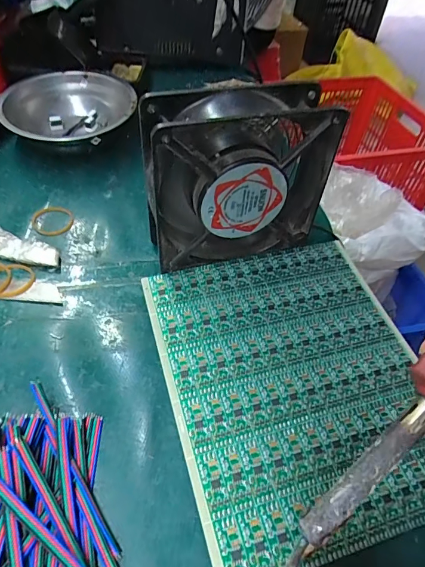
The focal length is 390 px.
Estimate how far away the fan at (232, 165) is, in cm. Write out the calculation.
Opposite edges: (139, 116), (349, 116)
True size ≈ 14.6 cm
Size in pixels = 349 - 139 = 210 px
Distance from the camera = focal length × true size / size in pixels = 390 × 14.6 / 210 = 27.1 cm
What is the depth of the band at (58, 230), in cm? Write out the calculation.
Opposite edges: (31, 221), (74, 221)
True size ≈ 3.5 cm
Size in pixels = 74 - 31 = 43 px
Distance from the camera = focal length × true size / size in pixels = 390 × 3.5 / 43 = 31.7 cm
